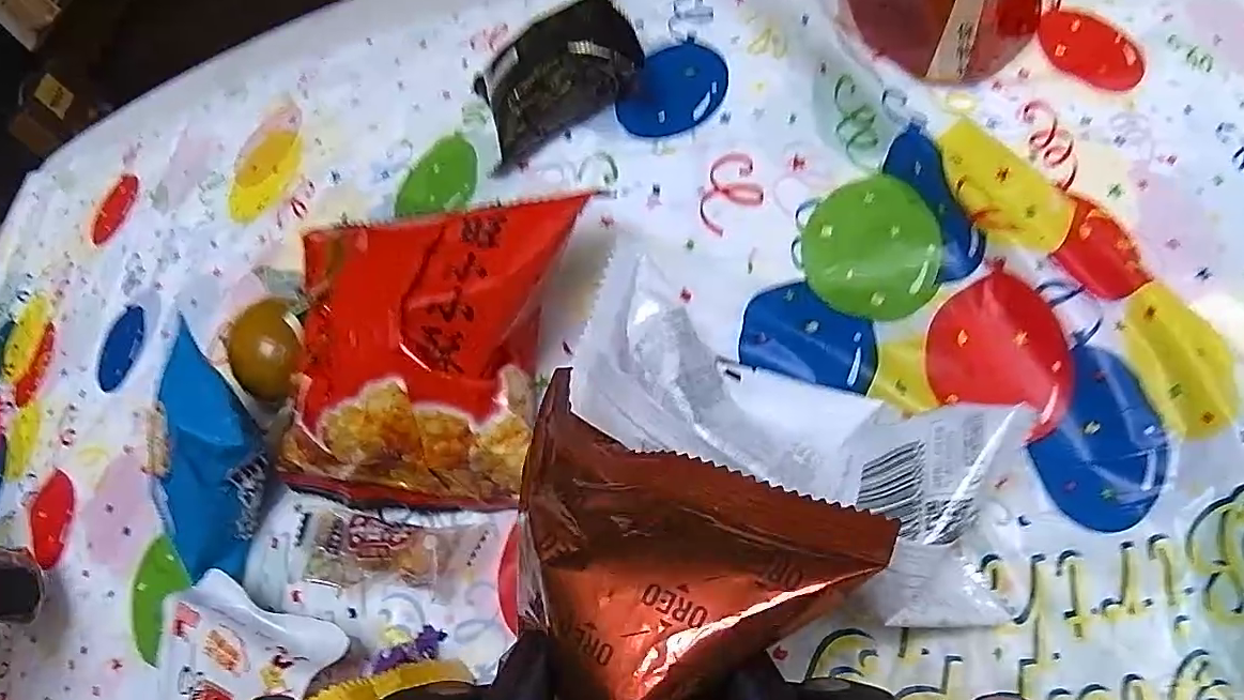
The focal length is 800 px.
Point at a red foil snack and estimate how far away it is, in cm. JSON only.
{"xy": [421, 322], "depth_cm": 20.4}
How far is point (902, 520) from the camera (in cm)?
16.9
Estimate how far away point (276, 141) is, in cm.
33.6
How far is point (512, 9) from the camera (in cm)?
31.8
